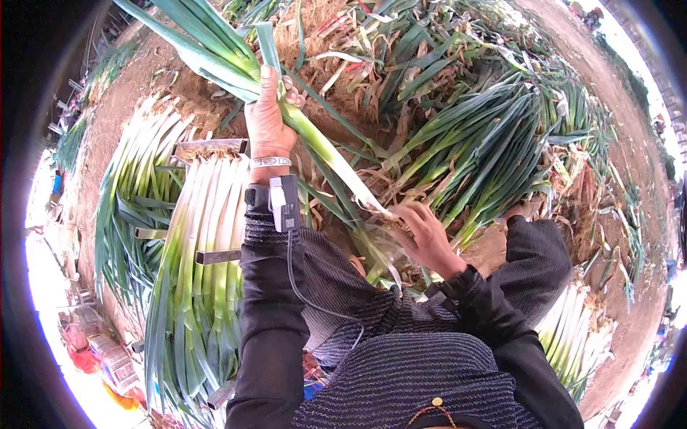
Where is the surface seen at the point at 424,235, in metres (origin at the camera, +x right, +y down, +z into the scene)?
(0.102, 0.023, 0.362)

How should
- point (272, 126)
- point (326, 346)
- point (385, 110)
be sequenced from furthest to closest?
point (385, 110)
point (326, 346)
point (272, 126)

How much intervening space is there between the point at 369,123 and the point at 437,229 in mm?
598

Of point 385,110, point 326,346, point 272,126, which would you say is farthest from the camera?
point 385,110

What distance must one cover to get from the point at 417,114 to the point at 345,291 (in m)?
0.68

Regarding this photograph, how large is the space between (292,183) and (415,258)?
0.25 meters

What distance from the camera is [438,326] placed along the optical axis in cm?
38.1

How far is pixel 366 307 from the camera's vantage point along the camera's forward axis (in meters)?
0.39

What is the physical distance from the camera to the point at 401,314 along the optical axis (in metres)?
0.41

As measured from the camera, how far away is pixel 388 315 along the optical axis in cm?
40.0

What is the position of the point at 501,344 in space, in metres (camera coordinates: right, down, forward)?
(0.238, 0.213, 0.283)

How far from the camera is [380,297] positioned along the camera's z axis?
41.2 cm

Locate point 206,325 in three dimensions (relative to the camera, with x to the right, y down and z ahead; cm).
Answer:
(-41.2, 27.3, 41.7)

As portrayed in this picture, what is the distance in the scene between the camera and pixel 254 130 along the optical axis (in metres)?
0.26

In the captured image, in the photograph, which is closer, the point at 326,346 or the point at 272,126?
the point at 272,126

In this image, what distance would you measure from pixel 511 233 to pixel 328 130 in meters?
0.77

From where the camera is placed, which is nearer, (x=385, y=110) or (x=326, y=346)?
(x=326, y=346)

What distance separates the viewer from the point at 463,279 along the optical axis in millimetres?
344

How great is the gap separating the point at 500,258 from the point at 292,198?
0.84m

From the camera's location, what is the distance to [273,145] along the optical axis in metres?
0.27

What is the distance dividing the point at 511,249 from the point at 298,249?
58.6 cm

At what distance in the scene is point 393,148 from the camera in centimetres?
79.0
